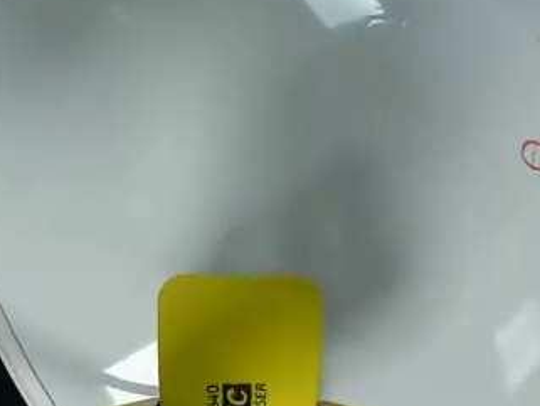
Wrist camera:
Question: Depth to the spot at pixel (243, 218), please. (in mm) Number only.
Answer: 166

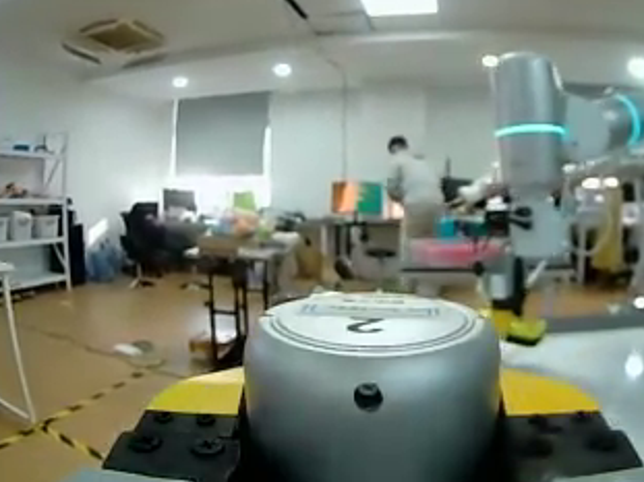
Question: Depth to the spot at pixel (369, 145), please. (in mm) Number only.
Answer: 4897

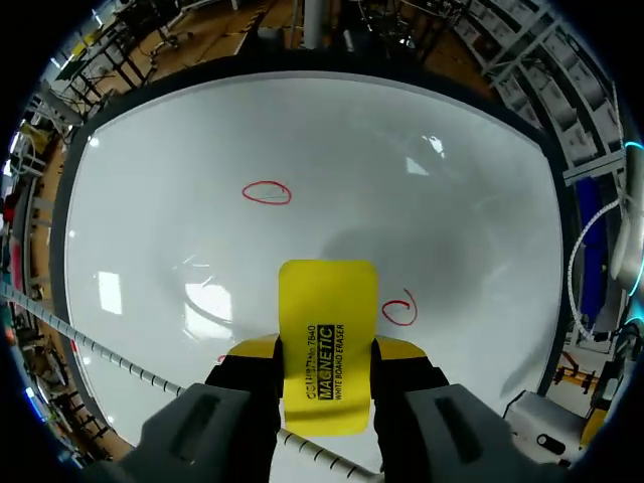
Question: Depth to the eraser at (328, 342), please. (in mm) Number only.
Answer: 88

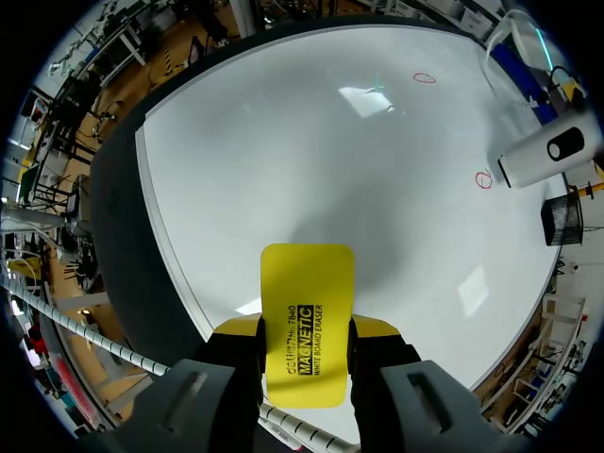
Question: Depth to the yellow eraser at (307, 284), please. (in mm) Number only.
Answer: 91

